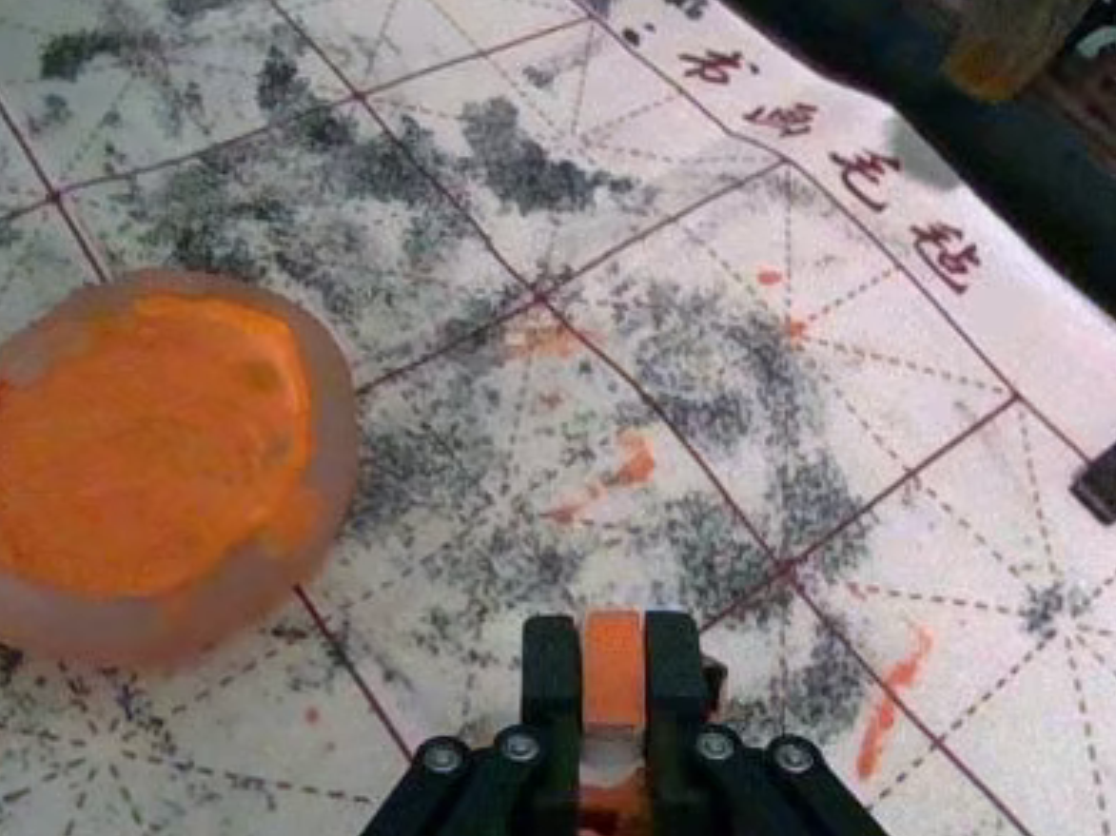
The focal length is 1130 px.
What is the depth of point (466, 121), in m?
0.36
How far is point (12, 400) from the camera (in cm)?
25.5
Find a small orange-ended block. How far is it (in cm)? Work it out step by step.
Position in the image: (609, 631)
Endpoints: (613, 612), (613, 731)
Apparent size = 731 - 612 = 119 px
Physical size ≈ 1.5 cm
Depth = focal length × physical size / apparent size = 1130 × 1.5 / 119 = 14.2 cm
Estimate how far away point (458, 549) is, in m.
0.26
